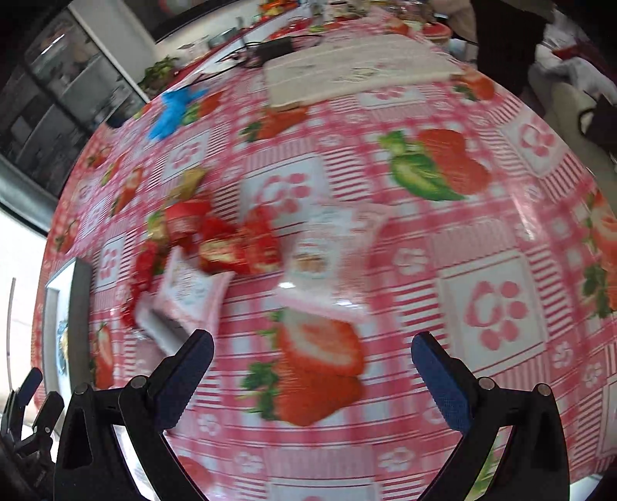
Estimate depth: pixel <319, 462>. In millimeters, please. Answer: The depth is 110mm.
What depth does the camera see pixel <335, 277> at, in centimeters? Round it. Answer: It's about 13cm away.
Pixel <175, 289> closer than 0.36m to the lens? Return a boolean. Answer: true
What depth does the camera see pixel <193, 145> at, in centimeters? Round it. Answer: Close to 25cm.
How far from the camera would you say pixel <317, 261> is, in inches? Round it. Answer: Depth: 5in.
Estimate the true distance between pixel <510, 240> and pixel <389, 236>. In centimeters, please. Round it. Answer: Estimated: 9cm.
